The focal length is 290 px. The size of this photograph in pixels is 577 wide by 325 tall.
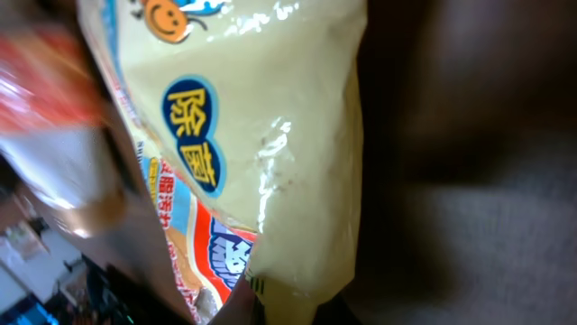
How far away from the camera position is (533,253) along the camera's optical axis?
0.252 feet

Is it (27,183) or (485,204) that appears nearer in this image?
(485,204)

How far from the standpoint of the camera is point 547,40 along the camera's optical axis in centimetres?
5.5

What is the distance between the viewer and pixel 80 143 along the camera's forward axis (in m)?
0.185

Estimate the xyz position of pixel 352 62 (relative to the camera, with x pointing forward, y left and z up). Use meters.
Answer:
(0.067, -0.015, 0.023)

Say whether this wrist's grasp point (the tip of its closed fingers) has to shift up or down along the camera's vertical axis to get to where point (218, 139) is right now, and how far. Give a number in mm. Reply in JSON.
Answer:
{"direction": "up", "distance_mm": 41}

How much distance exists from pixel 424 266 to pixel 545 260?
33 mm

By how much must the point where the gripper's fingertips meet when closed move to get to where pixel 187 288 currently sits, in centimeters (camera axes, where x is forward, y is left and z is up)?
(3.5, 4.4, -2.2)

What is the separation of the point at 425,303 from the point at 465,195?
0.173ft

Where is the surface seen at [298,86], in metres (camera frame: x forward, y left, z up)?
(0.068, -0.003, 0.018)

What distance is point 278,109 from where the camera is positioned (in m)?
0.072

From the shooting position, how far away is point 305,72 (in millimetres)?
68

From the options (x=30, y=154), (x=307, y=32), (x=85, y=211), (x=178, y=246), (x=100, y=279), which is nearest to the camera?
(x=307, y=32)

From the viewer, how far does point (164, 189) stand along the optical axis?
12.2 cm

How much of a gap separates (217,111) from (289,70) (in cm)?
2.6

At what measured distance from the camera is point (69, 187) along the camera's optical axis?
193 millimetres

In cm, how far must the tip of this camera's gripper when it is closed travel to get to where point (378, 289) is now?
4.9

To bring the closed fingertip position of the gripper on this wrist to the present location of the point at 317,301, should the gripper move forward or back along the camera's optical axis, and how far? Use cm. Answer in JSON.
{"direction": "back", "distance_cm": 3.2}

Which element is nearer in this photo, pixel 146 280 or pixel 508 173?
pixel 508 173

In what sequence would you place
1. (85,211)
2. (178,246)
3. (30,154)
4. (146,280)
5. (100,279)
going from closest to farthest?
(178,246) → (30,154) → (85,211) → (146,280) → (100,279)

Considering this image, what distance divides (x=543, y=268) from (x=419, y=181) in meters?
0.038

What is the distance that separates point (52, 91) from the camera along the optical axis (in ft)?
0.519

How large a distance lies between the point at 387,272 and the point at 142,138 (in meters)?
0.114

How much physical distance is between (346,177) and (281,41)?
36mm

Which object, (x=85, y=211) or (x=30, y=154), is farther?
(x=85, y=211)

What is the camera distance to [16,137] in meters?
0.168

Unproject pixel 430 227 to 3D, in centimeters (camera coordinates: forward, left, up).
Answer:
(9.1, -4.5, -2.1)
